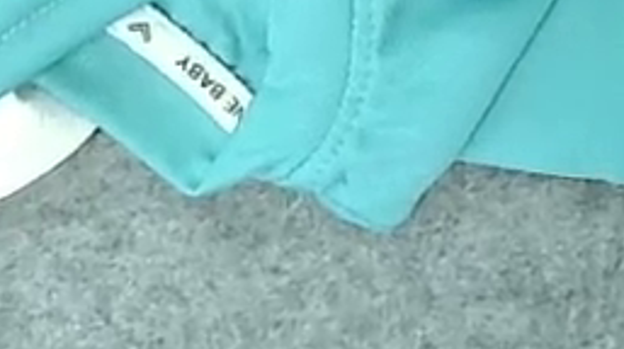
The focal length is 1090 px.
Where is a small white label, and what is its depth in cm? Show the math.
Position in the image: (144, 32)
Edges: (127, 15), (244, 113)
Size in pixels = sqrt((244 - 127)^2 + (113 - 15)^2) = 153 px
Physical size: about 3.2 cm
Depth = focal length * physical size / size in pixels = 1090 * 3.2 / 153 = 22.8 cm
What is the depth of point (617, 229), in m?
0.237
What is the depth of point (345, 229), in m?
0.247
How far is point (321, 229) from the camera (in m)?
0.248
